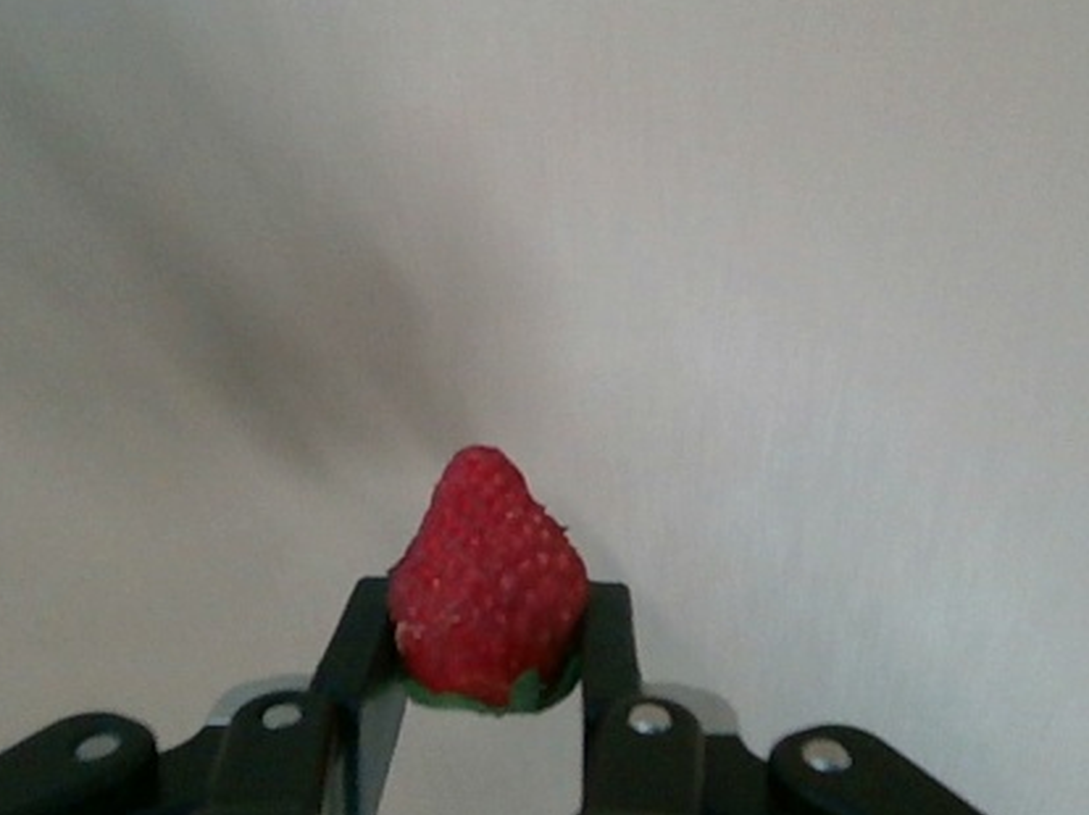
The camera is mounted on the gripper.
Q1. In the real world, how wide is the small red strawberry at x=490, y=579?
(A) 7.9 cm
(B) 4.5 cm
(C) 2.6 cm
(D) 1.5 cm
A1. (C)

